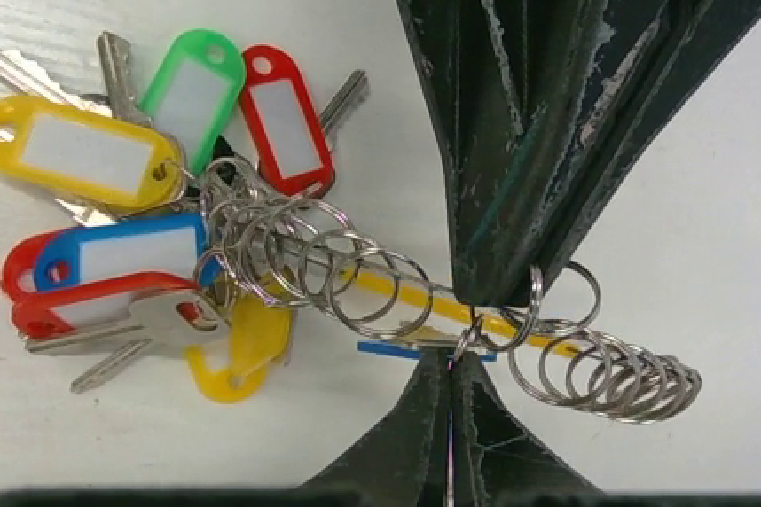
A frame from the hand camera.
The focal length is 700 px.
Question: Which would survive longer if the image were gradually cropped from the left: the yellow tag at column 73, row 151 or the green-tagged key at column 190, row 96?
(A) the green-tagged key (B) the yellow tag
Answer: A

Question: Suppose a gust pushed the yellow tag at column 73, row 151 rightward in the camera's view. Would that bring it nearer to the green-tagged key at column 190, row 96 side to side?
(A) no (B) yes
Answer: B

